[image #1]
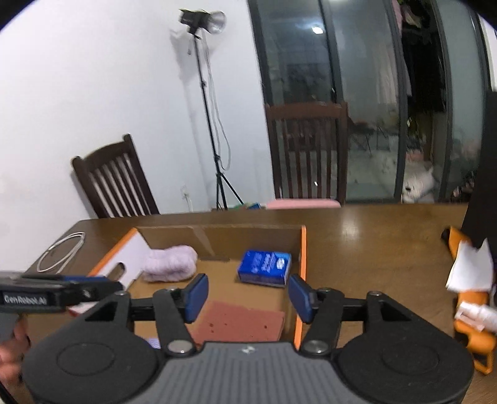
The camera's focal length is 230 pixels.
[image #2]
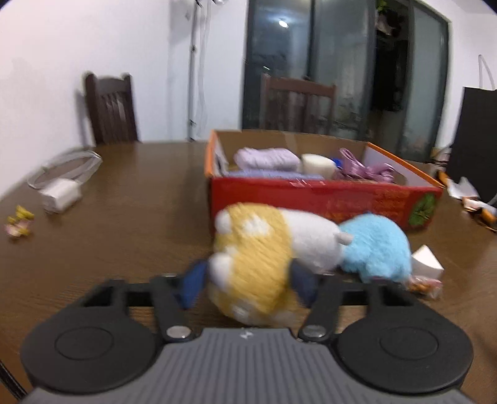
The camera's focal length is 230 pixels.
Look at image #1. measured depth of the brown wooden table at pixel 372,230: 41 cm.
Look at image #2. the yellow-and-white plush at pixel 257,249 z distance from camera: 15 cm.
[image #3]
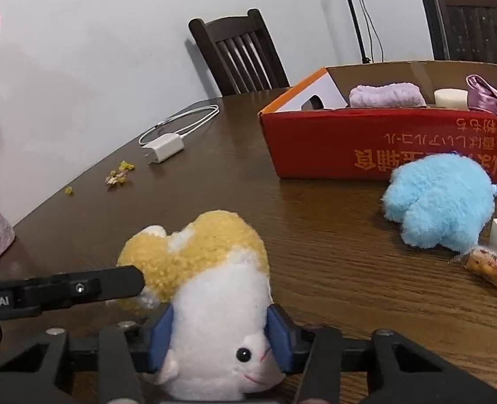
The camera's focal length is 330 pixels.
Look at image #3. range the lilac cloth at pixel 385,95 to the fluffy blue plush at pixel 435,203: 23 cm.
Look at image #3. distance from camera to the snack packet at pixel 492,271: 15 cm.
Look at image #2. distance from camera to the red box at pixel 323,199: 22 cm.
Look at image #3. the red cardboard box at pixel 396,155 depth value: 25 cm.
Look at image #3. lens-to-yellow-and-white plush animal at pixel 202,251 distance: 15 cm.
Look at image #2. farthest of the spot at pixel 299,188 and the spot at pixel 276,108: The spot at pixel 276,108.
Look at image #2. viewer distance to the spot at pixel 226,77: 160 cm.
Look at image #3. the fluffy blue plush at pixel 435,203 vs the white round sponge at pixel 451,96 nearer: The fluffy blue plush.
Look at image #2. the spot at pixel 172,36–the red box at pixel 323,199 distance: 184 cm.
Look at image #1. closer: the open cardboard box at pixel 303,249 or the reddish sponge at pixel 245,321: The reddish sponge.
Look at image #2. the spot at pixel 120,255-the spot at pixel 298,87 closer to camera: The spot at pixel 120,255.
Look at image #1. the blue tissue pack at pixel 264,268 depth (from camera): 34 cm.
